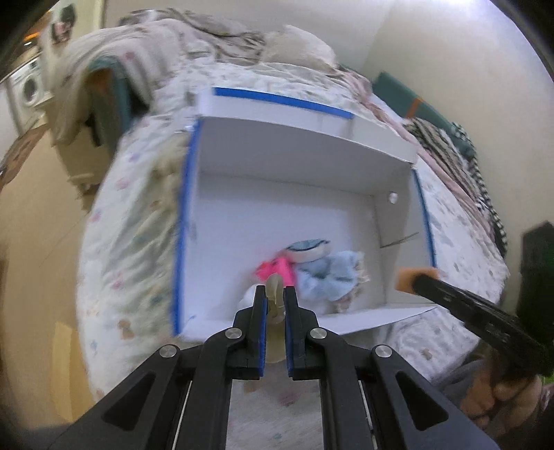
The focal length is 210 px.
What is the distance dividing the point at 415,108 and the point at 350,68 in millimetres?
765

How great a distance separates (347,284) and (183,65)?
0.95m

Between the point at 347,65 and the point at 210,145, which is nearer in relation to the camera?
the point at 210,145

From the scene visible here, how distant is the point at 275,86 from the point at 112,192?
669 millimetres

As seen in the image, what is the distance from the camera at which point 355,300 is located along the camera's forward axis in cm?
32.3

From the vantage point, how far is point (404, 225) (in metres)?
0.32

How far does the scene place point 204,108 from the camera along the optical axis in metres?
0.20

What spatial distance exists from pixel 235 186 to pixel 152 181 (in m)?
0.15

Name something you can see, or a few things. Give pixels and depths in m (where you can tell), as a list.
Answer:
- bed [132, 215]: 0.280 m
- box [194, 208]

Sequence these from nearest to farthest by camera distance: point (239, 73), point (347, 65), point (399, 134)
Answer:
point (239, 73), point (399, 134), point (347, 65)

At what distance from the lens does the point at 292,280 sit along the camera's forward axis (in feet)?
0.92

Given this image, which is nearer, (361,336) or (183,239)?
(183,239)

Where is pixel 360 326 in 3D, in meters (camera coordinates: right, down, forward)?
(0.094, 0.100, 0.207)

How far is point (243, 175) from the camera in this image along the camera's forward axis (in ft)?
1.07

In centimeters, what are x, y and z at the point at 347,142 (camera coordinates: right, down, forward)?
(9.7, -12.4, 25.3)

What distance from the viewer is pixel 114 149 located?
0.40 meters

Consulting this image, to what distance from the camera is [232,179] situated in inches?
12.79

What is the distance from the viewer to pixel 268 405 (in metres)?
0.21
